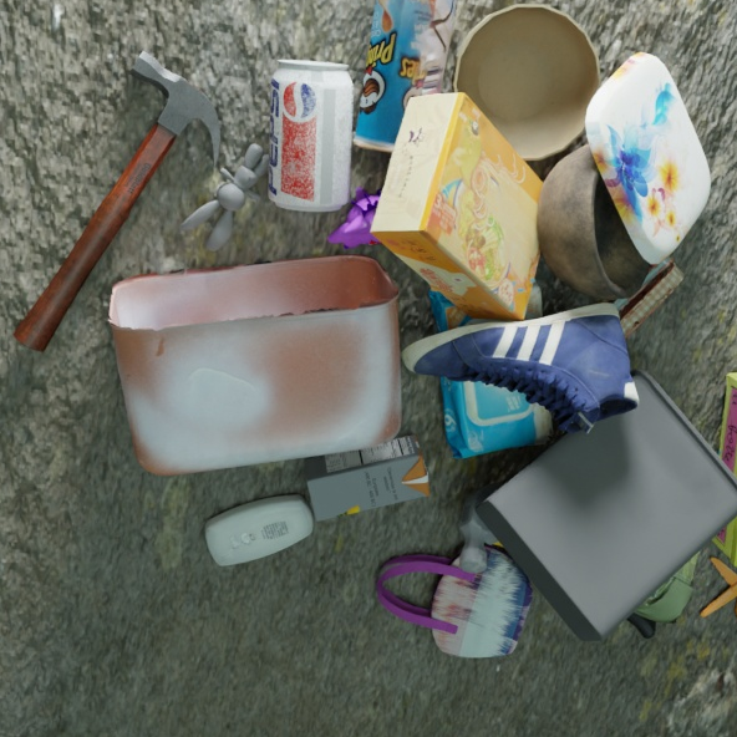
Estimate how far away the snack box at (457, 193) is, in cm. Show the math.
Edges: (462, 93), (462, 312)
Actual span ≈ 21.1 cm
Span in the image = 312 − 93 = 219 px
Focal length ≈ 1140 px
Distance = focal length × actual span / span in the image = 1140 × 21.1 / 219 = 109.8 cm
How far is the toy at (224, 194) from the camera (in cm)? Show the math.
Edges: (259, 145), (183, 232)
Actual span ≈ 11.4 cm
Span in the image = √((259 − 183)² + (232 − 145)²) = 116 px
Distance = focal length × actual span / span in the image = 1140 × 11.4 / 116 = 112.0 cm
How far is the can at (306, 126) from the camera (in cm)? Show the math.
Edges: (313, 60), (309, 213)
Actual span ≈ 14.7 cm
Span in the image = √((313 − 309)² + (213 − 60)²) = 153 px
Distance = focal length × actual span / span in the image = 1140 × 14.7 / 153 = 109.5 cm
